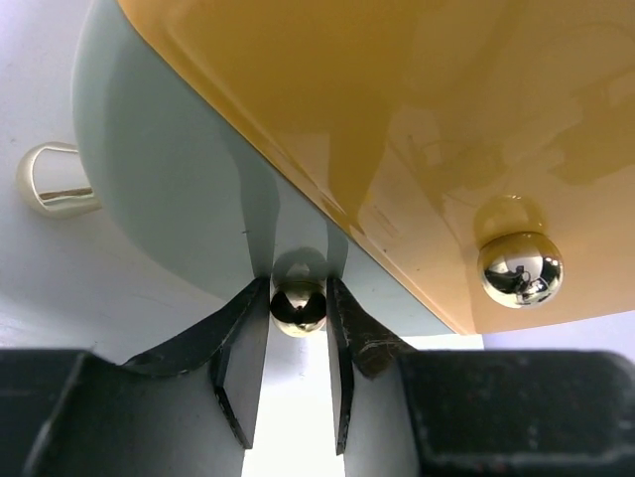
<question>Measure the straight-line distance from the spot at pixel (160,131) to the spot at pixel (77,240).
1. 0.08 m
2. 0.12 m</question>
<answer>1. 0.08 m</answer>
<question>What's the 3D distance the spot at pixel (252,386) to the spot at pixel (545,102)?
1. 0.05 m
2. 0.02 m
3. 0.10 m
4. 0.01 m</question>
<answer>3. 0.10 m</answer>
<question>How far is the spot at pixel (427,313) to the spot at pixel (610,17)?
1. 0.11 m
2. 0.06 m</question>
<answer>1. 0.11 m</answer>
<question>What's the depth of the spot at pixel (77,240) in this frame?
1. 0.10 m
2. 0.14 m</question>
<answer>2. 0.14 m</answer>
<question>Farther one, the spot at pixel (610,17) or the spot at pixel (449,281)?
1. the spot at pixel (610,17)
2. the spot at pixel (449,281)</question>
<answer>2. the spot at pixel (449,281)</answer>
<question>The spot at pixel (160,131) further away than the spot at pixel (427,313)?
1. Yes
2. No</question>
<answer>2. No</answer>
